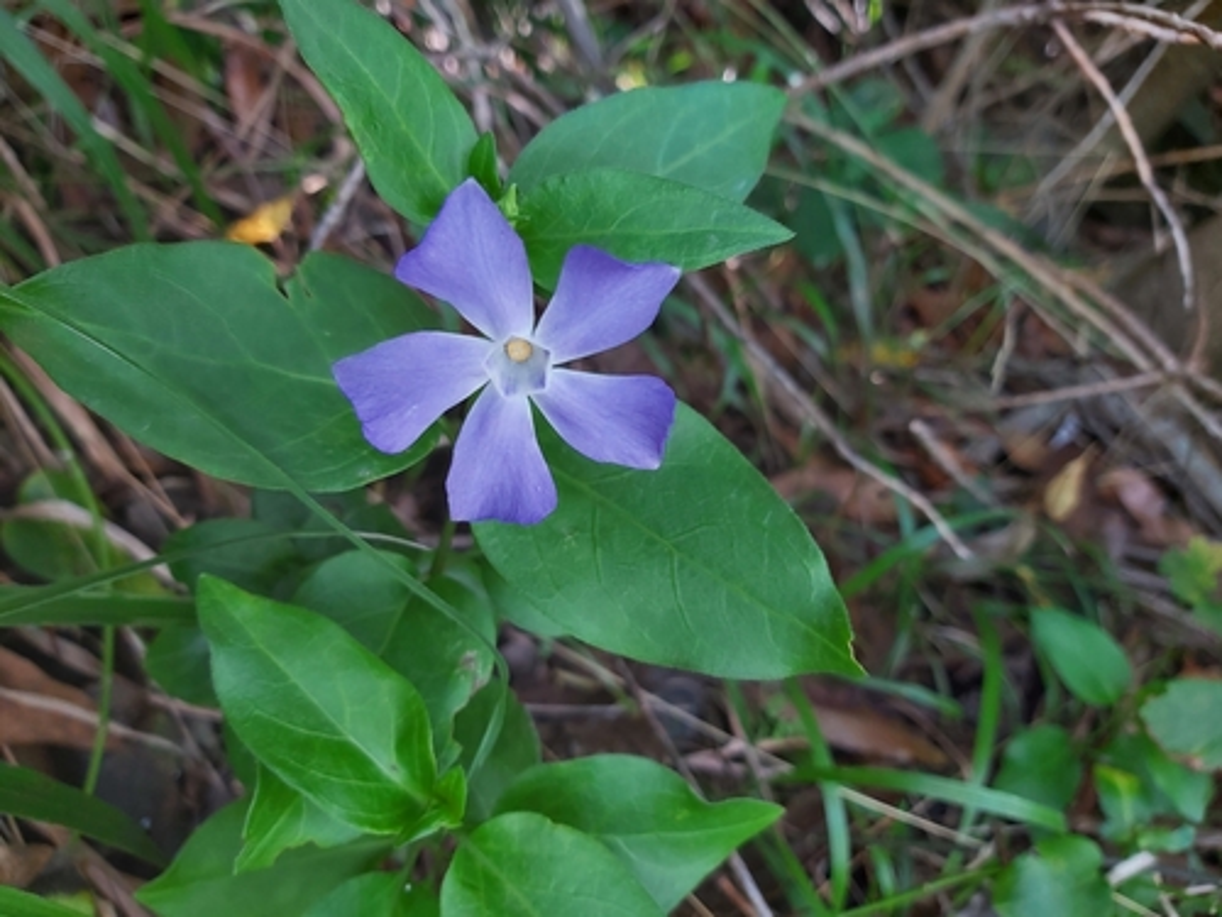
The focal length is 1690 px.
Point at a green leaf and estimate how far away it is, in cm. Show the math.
Position in the image: (680, 563)
Opposite edges: (480, 524), (846, 617)
Apparent size = √((846 - 480)² + (617 - 524)²) = 378 px
Real size ≈ 5.0 cm
Distance = focal length × real size / apparent size = 1690 × 5.0 / 378 = 22.4 cm
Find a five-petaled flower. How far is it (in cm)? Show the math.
Position in the image: (514, 363)
Opposite edges: (340, 360), (673, 394)
Apparent size = √((673 - 340)² + (394 - 360)²) = 335 px
Real size ≈ 4.3 cm
Distance = focal length × real size / apparent size = 1690 × 4.3 / 335 = 21.7 cm
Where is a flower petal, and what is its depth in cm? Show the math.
Position in the image: (475, 265)
Opposite edges: (443, 204), (516, 333)
Apparent size = √((516 - 443)² + (333 - 204)²) = 148 px
Real size ≈ 1.9 cm
Distance = focal length × real size / apparent size = 1690 × 1.9 / 148 = 21.7 cm
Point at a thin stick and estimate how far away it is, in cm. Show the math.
Position in the image: (1137, 157)
Opposite edges: (1064, 23), (1193, 304)
Apparent size = √((1193 - 1064)² + (304 - 23)²) = 309 px
Real size ≈ 5.5 cm
Distance = focal length × real size / apparent size = 1690 × 5.5 / 309 = 30.1 cm
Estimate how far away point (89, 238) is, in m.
0.314
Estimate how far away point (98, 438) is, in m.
0.294
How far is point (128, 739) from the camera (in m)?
0.277
